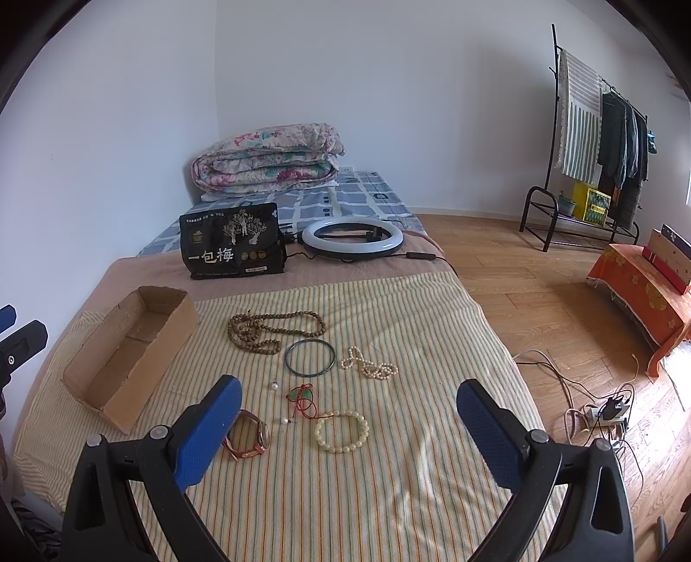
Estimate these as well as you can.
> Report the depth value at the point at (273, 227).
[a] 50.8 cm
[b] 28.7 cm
a
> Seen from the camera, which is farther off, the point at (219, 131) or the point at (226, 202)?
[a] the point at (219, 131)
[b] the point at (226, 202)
a
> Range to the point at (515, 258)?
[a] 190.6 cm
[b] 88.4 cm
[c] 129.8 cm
c
